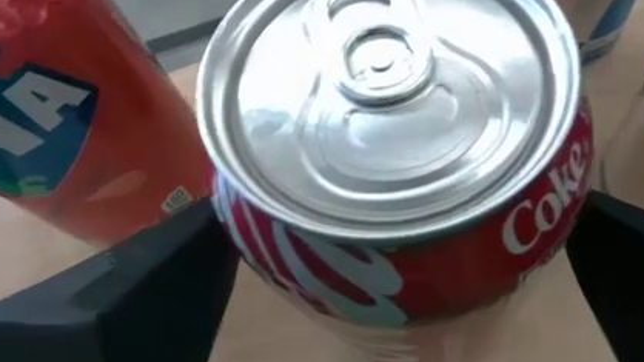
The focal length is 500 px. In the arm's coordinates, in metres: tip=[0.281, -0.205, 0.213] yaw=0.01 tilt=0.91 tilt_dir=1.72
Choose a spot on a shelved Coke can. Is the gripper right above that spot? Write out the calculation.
Shelved Coke can: at (393, 160)
Going straight down, the gripper lands at: (418, 216)
Offset right in the picture ≈ 0.001 m
Offset up in the picture ≈ -0.010 m, ignoring height (the point only appears above the landing spot because of the viewpoint)
Picture right, in the arm's axes = (cos(yaw), sin(yaw)) = (cos(0.01), sin(0.01)) = (1.000, 0.010)
Picture up, in the arm's axes = (-sin(yaw), cos(yaw)) = (-0.010, 1.000)
Move = offset right · picture right + offset up · picture up = 0.001 · (1.000, 0.010) + (-0.010) · (-0.010, 1.000) = (0.001, -0.010) m
New position = tip + move = (0.281, -0.205) + (0.001, -0.010) = (0.282, -0.215) m
Distance to move = √(0.001² + (-0.010)²) = 0.010 m
Lined up (within 0.02 m)? 0.010 < 0.02, so yes
